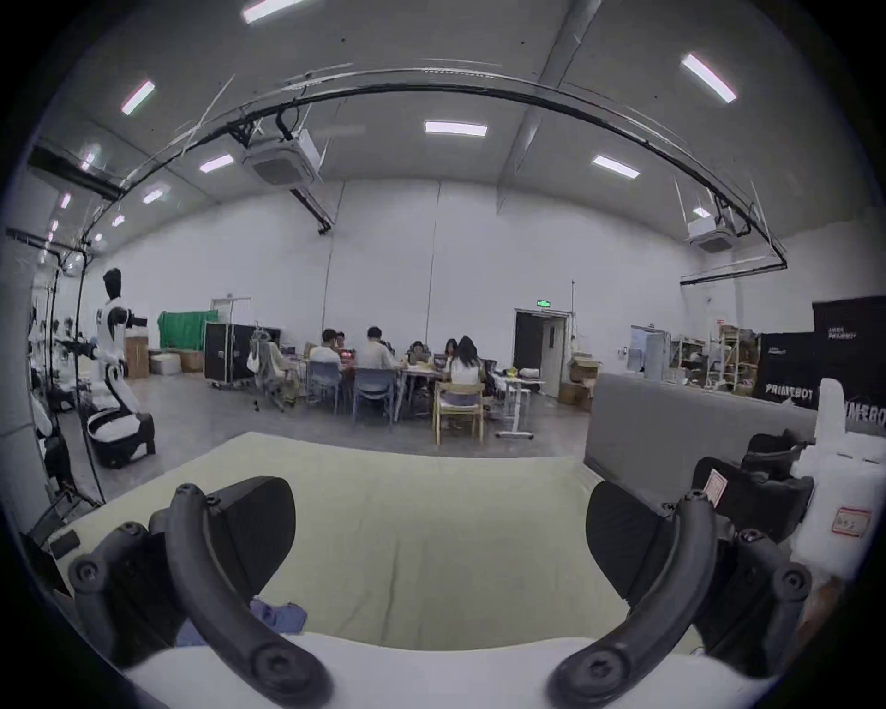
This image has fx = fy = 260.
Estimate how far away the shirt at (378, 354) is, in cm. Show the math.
Physical size ≈ 46.2 cm
Edges: (355, 354), (391, 354)
Apparent size = 391 − 355 = 36 px
Depth = focal length × physical size / apparent size = 260 × 46.2 / 36 = 333.7 cm
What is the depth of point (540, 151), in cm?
439.8
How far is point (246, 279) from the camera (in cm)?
584.0
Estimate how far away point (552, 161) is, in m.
4.666
